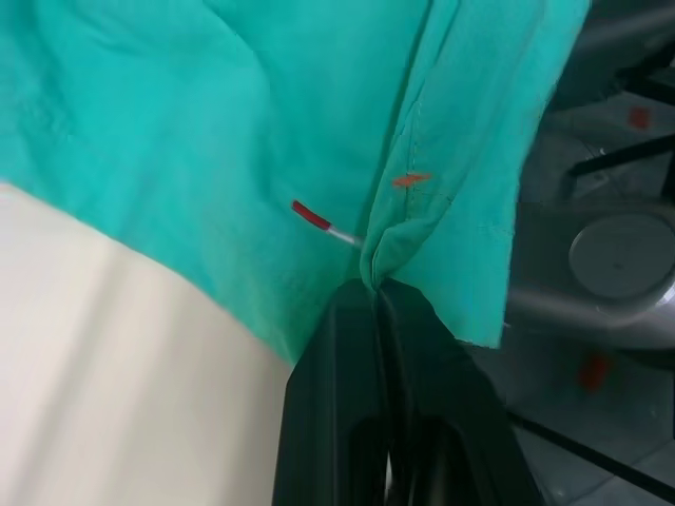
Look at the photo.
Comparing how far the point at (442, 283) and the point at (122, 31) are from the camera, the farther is the point at (122, 31).
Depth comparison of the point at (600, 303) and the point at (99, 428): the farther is the point at (600, 303).
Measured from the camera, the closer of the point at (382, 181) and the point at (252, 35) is the point at (382, 181).
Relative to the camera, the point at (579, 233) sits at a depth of 272 mm.
